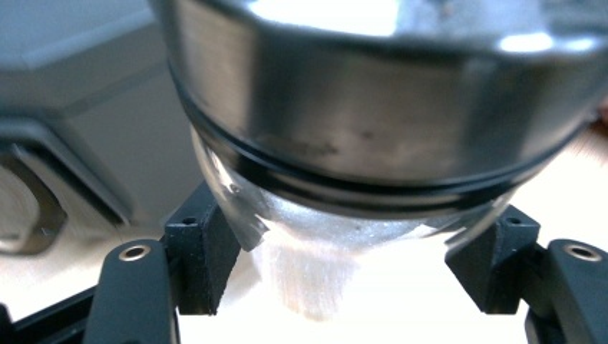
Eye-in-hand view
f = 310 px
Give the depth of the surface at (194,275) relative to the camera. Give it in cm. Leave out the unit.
7.2
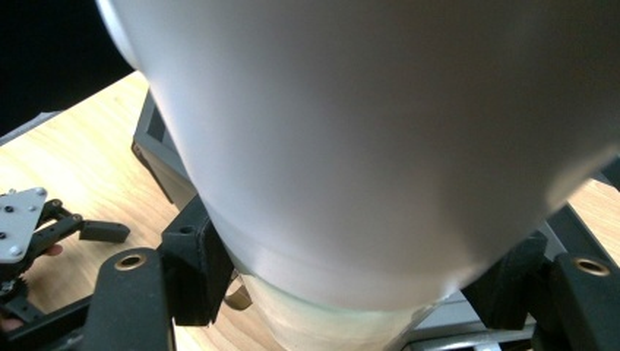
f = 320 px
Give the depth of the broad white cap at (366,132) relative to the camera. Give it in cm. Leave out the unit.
3.6
